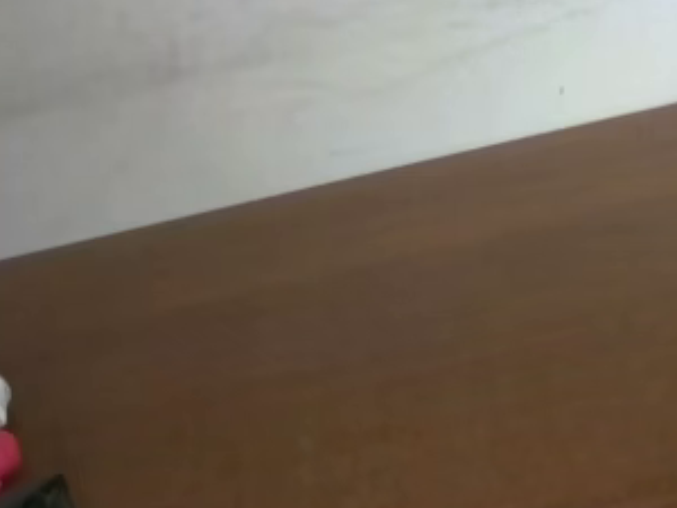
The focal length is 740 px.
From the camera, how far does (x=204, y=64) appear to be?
598 mm

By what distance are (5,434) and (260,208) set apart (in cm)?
27.8

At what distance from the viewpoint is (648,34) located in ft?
1.861

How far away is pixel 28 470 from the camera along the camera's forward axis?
41.3cm

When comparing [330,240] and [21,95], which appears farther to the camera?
[21,95]

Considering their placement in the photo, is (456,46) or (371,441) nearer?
(371,441)

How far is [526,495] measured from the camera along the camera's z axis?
29.7 centimetres

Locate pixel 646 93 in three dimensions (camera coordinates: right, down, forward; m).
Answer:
(0.261, -0.136, 0.592)

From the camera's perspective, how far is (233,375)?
433 millimetres

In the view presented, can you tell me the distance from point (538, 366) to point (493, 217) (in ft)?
0.548

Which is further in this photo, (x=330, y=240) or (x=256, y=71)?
(x=256, y=71)

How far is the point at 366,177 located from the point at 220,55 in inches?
5.95

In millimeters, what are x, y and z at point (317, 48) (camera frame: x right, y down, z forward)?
(-15, -163, 588)

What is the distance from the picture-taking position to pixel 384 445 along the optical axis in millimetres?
349

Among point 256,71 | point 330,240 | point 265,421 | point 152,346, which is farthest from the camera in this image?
point 256,71

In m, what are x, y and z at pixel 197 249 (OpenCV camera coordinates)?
(-0.108, -0.004, 0.595)

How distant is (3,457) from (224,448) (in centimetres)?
11.1

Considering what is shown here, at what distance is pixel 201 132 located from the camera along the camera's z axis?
0.626m

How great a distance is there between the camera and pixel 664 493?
0.277 metres

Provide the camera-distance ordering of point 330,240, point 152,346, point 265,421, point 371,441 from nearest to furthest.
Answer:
point 371,441, point 265,421, point 152,346, point 330,240

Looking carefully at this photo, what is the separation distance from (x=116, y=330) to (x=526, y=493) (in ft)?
1.040

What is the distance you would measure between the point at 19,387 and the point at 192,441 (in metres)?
0.159

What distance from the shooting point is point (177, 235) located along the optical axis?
62.7 cm
